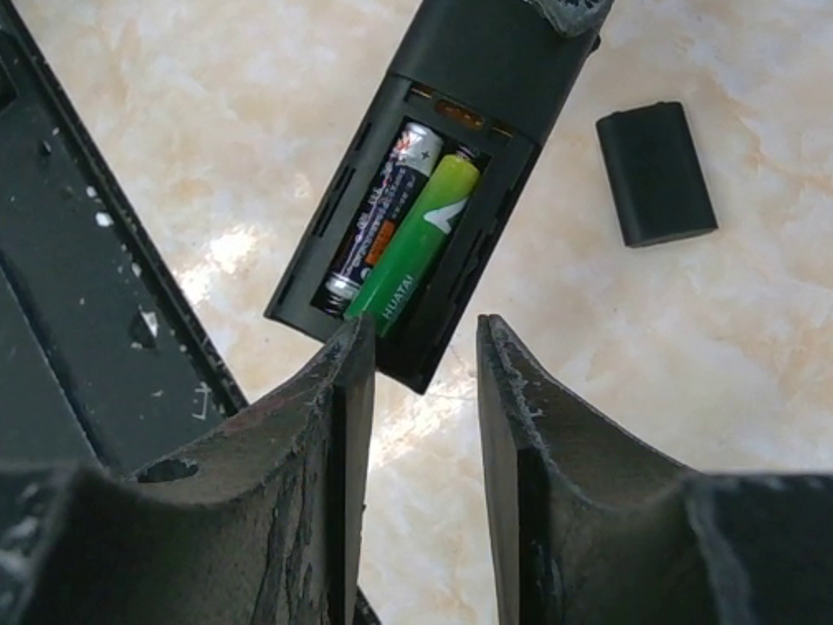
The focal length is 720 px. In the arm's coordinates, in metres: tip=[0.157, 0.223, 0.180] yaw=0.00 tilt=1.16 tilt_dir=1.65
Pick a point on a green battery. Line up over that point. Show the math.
Green battery: pixel (387, 290)
Going straight down, the gripper lands at: (428, 334)
Gap right in the image ≈ -0.008 m
Gap up in the image ≈ 0.010 m
Image right, in the arm's axes = (cos(yaw), sin(yaw)) = (cos(0.00), sin(0.00)) = (1.000, 0.000)
Image up, in the arm's axes = (-sin(yaw), cos(yaw)) = (0.000, 1.000)
Move = gap right × image right + gap up × image up = -0.008 × (1.000, 0.000) + 0.010 × (0.000, 1.000) = (-0.008, 0.010) m
New position = tip + move = (0.157, 0.223) + (-0.008, 0.010) = (0.149, 0.233) m
Distance to move = √((-0.008)² + 0.010²) = 0.013 m
Lined up to begin with (within 0.02 m)? 0.013 < 0.02, so yes
